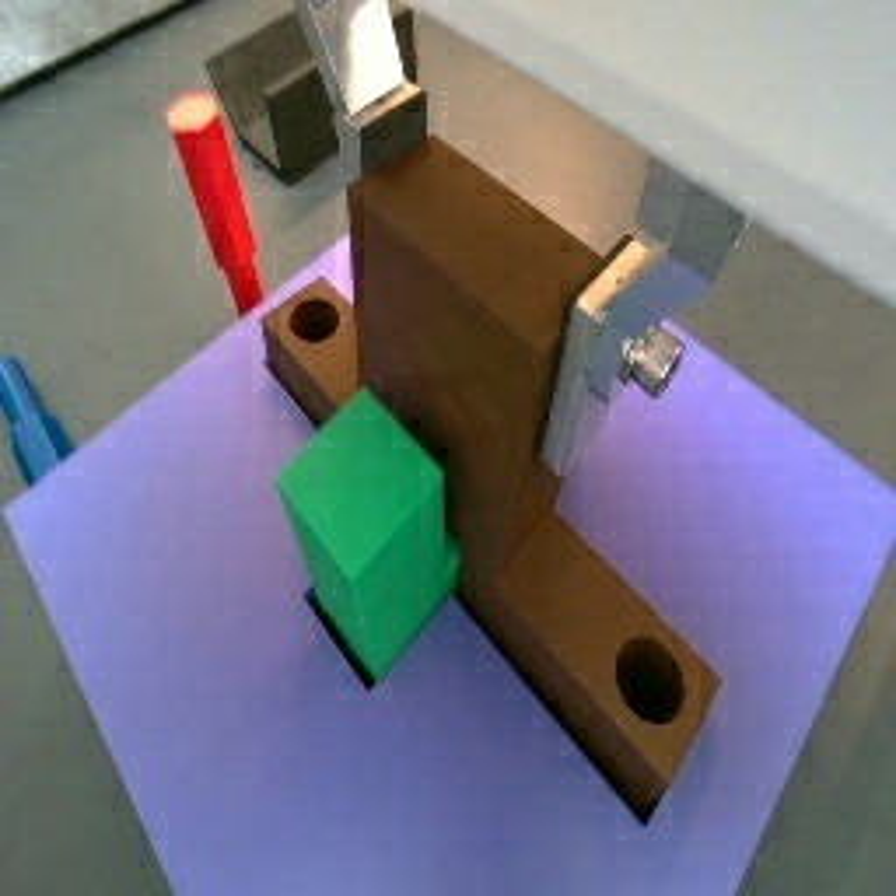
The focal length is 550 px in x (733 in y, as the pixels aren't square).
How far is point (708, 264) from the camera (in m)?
0.09
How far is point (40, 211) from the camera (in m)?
0.36
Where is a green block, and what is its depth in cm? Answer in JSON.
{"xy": [365, 505], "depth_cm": 13.0}
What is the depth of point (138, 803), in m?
0.15
